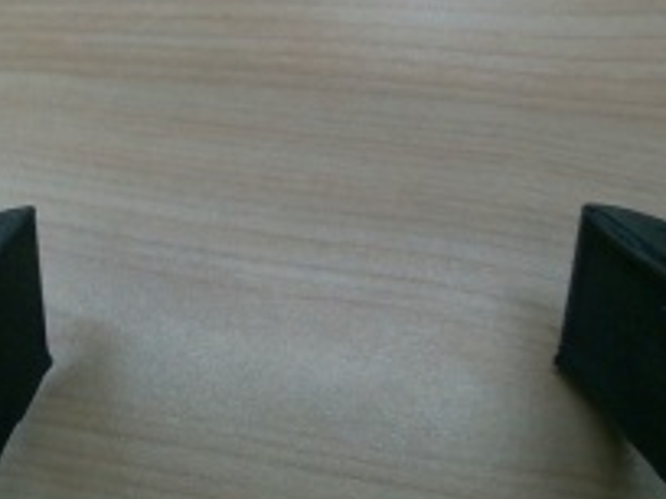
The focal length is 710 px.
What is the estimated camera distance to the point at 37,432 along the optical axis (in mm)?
101

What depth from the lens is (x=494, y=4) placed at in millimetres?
139

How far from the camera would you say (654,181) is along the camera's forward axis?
123mm

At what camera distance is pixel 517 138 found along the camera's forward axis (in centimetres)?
12.6

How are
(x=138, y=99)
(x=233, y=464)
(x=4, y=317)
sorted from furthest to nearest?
(x=138, y=99), (x=233, y=464), (x=4, y=317)

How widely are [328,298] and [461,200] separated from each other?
2.8 cm

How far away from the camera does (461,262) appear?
11.5cm

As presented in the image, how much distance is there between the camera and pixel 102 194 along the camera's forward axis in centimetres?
11.8

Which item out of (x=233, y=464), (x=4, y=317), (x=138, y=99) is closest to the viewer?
(x=4, y=317)

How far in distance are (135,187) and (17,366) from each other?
0.151 feet

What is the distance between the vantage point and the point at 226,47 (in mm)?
133

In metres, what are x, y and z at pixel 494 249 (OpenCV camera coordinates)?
(0.025, 0.000, 0.116)

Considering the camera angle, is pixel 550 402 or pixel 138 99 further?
pixel 138 99

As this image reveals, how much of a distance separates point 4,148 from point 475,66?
87 millimetres

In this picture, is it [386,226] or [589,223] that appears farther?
[386,226]

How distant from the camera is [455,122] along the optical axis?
127mm

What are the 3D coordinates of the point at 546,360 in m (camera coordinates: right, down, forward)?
(0.031, 0.016, 0.109)

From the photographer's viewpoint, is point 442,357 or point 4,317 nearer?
point 4,317

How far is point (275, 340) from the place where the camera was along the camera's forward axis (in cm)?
10.8

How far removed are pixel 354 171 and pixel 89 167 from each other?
46 millimetres

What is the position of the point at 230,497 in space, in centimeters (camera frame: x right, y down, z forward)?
(-1.4, 3.4, 9.8)

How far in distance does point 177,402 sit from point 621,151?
0.276ft
